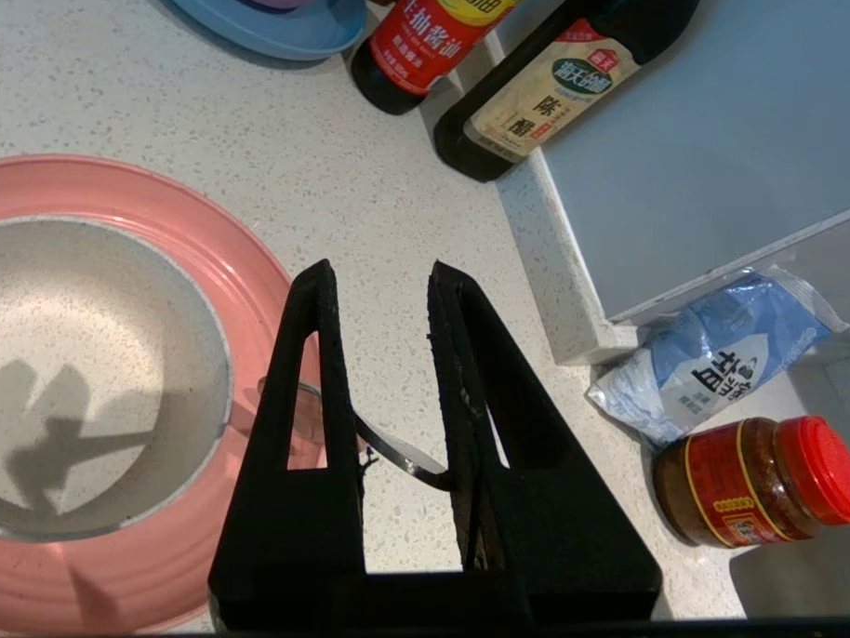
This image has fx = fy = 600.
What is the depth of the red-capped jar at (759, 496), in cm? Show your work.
True size: about 8.6 cm
Edges: (751, 418), (765, 544)
Apparent size = sqrt((765 - 751)^2 + (544 - 418)^2) = 127 px
Distance = focal length * true size / apparent size = 600 * 8.6 / 127 = 40.6 cm
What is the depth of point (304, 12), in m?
0.448
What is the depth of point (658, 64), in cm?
43.4
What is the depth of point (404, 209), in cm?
43.2
